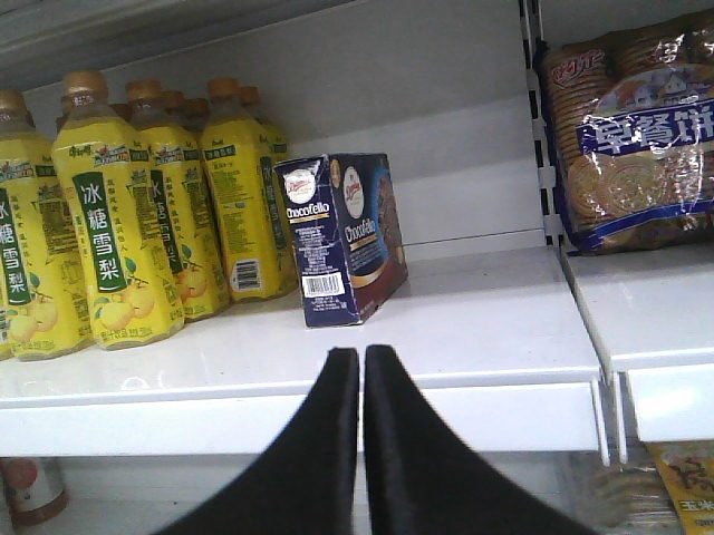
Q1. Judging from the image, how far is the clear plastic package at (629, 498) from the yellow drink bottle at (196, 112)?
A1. Roughly 22.3 inches in a straight line.

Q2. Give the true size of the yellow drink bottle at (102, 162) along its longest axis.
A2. around 8.4 inches

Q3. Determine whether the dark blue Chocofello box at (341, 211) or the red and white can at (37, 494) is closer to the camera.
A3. The closer one is the dark blue Chocofello box.

